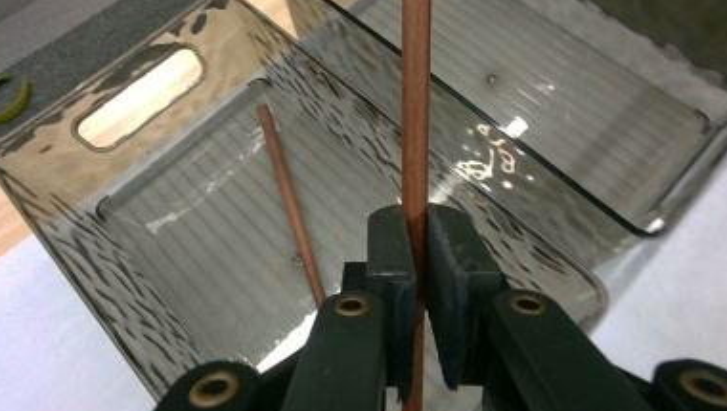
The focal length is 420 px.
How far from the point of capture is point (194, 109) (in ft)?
0.961

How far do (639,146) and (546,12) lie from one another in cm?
12.4

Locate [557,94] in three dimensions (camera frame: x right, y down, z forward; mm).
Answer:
(136, -77, 284)

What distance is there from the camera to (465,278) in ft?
0.235

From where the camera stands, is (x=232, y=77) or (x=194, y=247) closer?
(x=194, y=247)

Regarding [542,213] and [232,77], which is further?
[232,77]

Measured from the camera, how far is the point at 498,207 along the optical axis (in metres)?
0.180

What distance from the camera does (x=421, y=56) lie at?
0.087 metres

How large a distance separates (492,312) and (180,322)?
223mm

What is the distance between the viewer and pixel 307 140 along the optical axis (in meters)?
0.286

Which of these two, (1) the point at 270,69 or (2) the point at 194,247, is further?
(1) the point at 270,69

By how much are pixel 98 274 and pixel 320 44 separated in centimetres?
19.1

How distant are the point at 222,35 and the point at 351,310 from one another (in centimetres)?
25.1

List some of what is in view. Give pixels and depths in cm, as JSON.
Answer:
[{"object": "reddish-brown chopstick", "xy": [416, 106], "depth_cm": 8.8}, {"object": "white table", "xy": [35, 364], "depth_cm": 24.1}]

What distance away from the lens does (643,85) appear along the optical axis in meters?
0.281

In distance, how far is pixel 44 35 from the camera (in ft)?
4.364

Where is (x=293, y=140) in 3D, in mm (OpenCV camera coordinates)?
(-47, -44, 287)

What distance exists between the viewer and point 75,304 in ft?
0.832
